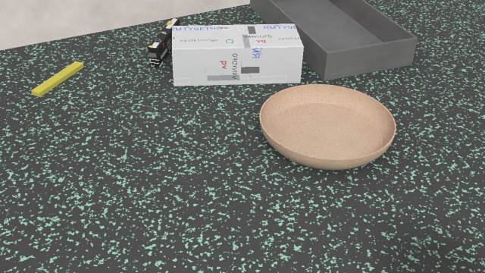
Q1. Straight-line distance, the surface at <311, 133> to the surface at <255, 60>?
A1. 4 inches

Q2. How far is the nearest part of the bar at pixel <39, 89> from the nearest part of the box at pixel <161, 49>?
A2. 3 inches

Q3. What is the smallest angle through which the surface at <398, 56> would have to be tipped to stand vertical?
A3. 0 deg

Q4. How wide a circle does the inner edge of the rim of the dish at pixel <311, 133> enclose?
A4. 4 inches

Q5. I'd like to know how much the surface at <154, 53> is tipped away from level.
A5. 90 deg

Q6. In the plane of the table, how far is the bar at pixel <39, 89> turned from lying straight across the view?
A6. 65 deg

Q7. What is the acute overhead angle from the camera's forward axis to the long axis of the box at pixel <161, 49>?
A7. 11 deg

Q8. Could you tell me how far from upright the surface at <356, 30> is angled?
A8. 90 deg

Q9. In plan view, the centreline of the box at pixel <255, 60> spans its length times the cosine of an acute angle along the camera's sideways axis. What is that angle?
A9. 5 deg

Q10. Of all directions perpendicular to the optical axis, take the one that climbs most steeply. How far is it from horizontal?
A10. 54 deg

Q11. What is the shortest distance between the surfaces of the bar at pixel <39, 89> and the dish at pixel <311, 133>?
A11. 8 inches

